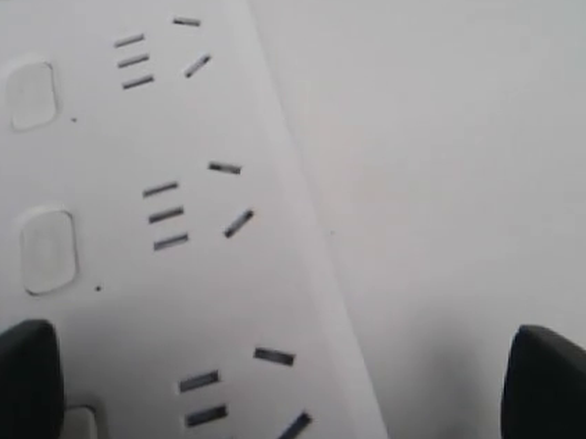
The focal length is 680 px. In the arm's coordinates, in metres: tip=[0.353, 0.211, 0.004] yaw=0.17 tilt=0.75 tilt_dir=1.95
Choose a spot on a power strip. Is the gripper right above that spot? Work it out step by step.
Power strip: at (146, 216)
Where the gripper would land: (281, 409)
Offset right in the image ≈ -0.027 m
Offset up in the image ≈ 0.037 m
Image right, in the arm's axes = (cos(yaw), sin(yaw)) = (cos(0.17), sin(0.17)) = (0.986, 0.169)
Image up, in the arm's axes = (-sin(yaw), cos(yaw)) = (-0.169, 0.986)
Move = offset right · image right + offset up · image up = -0.027 · (0.986, 0.169) + 0.037 · (-0.169, 0.986) = (-0.033, 0.032) m
Goal = tip + move = (0.353, 0.211) + (-0.033, 0.032) = (0.320, 0.243) m
Length of the move = √((-0.033)² + 0.032²) = 0.046 m
Lined up (within 0.02 m)? 0.046 ≥ 0.02, so no
